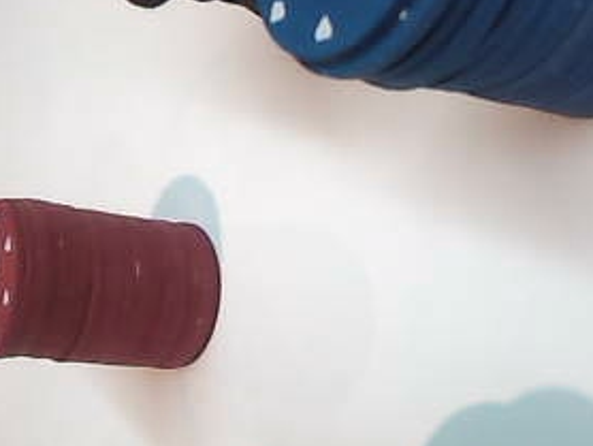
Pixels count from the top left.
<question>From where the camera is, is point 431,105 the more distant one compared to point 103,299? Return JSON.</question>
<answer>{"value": false}</answer>
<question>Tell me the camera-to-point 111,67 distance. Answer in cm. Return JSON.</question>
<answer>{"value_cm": 30.6}</answer>
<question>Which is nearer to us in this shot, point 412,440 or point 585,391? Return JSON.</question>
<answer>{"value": "point 585,391"}</answer>
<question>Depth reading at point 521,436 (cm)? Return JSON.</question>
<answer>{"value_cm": 16.5}</answer>
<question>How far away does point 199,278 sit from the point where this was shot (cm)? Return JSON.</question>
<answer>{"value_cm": 23.8}</answer>
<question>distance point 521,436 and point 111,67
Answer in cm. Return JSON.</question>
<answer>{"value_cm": 19.1}</answer>
